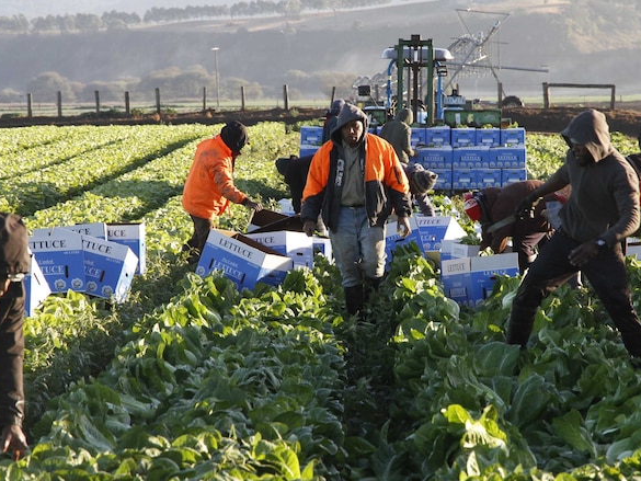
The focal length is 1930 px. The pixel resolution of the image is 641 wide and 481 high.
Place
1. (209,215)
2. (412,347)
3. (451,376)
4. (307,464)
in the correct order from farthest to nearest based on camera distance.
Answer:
(209,215) > (412,347) > (451,376) > (307,464)

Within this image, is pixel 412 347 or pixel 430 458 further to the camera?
pixel 412 347

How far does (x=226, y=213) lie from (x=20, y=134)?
4104 centimetres

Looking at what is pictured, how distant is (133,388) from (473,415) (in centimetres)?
201

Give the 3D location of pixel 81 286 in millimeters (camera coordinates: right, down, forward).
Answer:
(-1894, 365, 15337)

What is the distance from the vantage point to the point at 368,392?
40.1ft

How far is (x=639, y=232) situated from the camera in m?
19.1

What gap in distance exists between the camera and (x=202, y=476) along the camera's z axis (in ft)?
24.5

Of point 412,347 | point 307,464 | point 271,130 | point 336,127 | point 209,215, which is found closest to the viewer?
point 307,464

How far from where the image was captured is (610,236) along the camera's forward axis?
11318 mm

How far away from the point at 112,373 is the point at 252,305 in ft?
9.50

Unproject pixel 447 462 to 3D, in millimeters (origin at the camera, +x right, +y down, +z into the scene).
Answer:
(579, 1014, 8787)

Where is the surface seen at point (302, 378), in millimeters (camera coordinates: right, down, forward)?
(-98, 770, 10760)

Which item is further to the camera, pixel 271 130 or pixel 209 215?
pixel 271 130

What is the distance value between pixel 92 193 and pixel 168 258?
11004mm

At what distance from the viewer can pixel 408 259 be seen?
654 inches

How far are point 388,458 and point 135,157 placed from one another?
36.1 metres

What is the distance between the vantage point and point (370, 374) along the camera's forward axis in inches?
524

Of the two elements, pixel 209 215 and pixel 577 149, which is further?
pixel 209 215

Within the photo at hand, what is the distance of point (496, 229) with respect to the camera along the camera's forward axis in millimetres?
15003

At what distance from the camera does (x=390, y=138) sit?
2533 centimetres

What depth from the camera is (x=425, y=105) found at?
3666cm

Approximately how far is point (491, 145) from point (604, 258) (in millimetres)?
20455
